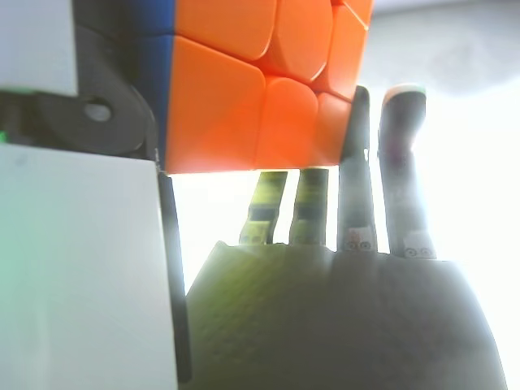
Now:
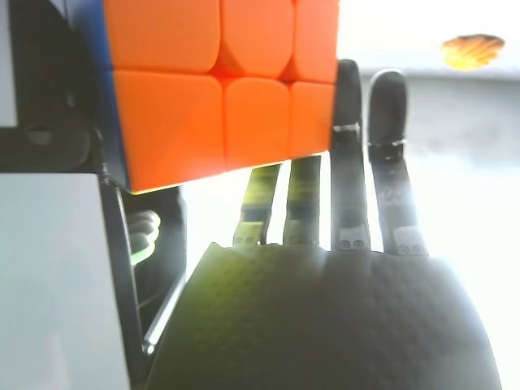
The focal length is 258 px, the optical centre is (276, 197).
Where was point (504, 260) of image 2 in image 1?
[497, 185]
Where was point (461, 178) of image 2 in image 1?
[442, 108]
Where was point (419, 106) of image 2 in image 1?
[392, 44]
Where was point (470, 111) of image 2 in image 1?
[441, 41]
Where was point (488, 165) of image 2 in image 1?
[466, 90]
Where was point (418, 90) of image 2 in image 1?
[389, 29]
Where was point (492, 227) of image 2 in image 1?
[480, 153]
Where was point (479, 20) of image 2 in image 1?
out of view
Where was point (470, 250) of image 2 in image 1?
[461, 181]
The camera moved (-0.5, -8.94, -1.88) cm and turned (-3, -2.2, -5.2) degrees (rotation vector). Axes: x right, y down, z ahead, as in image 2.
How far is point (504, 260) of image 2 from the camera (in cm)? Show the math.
Same point in image 1: (497, 185)
Lens distortion: too large to triangulate
Depth by eye ≈ 32.4 cm
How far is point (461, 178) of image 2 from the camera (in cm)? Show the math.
Same point in image 1: (442, 108)
Lens distortion: too large to triangulate
Depth by eye ≈ 33.7 cm
